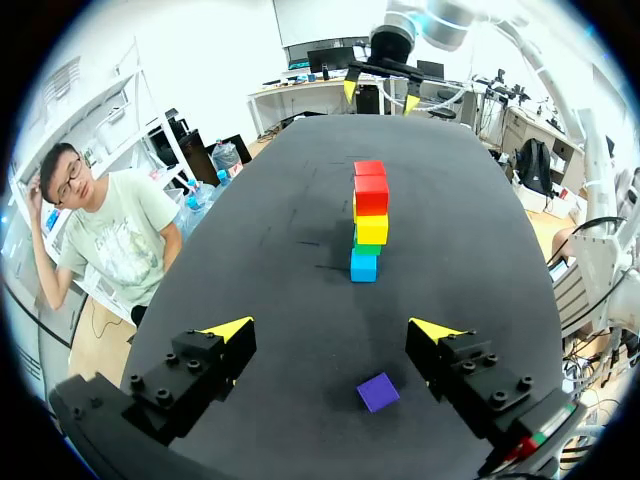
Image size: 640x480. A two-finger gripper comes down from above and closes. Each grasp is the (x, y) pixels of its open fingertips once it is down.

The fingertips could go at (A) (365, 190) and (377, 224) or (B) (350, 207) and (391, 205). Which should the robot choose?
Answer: B

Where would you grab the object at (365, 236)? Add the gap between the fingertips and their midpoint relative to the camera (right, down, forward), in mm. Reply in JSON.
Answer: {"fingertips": [[344, 205], [396, 207]], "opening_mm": 56, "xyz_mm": [44, -41, 217]}

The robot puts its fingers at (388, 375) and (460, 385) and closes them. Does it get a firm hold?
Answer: No

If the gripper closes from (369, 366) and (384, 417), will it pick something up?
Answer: Yes

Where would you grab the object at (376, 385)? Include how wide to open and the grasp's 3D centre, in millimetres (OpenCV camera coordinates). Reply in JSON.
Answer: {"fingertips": [[353, 404], [399, 379]], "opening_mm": 52, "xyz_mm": [47, 147, 168]}

